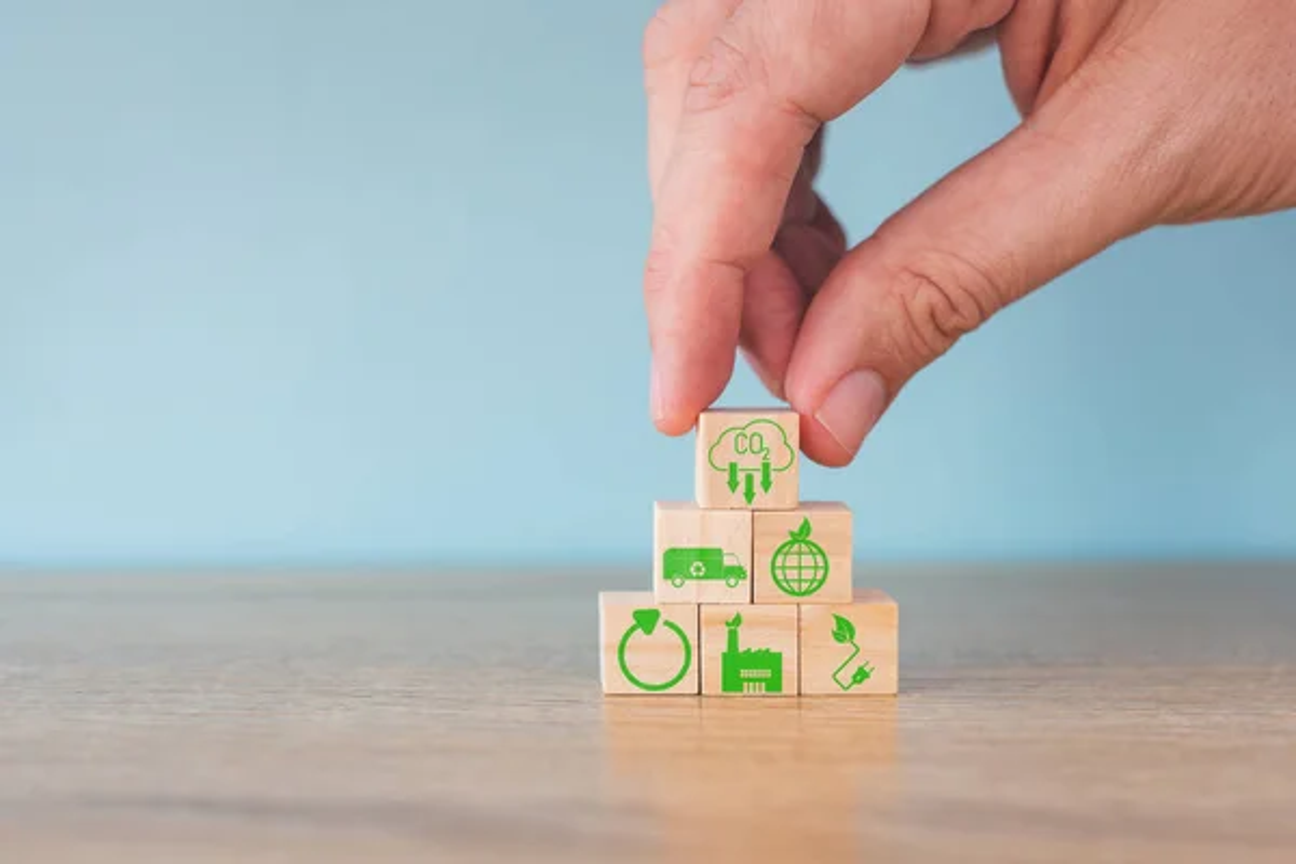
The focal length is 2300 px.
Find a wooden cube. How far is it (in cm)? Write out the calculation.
Pixel: (802, 554)
Edges: (752, 595), (849, 517)
Span in the image = √((849 - 752)² + (595 - 517)²) = 124 px
Real span ≈ 1.9 cm
Depth = focal length · real span / span in the image = 2300 · 1.9 / 124 = 35.2 cm
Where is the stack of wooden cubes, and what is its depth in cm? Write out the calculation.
Pixel: (750, 584)
Edges: (744, 411), (752, 694)
Span in the image = √((752 - 744)² + (694 - 411)²) = 283 px
Real span ≈ 4.3 cm
Depth = focal length · real span / span in the image = 2300 · 4.3 / 283 = 34.9 cm
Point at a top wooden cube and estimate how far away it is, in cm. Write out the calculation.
Pixel: (748, 459)
Edges: (696, 469), (800, 448)
Span in the image = √((800 - 696)² + (469 - 448)²) = 106 px
Real span ≈ 1.6 cm
Depth = focal length · real span / span in the image = 2300 · 1.6 / 106 = 34.7 cm
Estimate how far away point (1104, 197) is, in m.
0.365
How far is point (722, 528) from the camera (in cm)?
34.9
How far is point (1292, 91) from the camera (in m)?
0.367
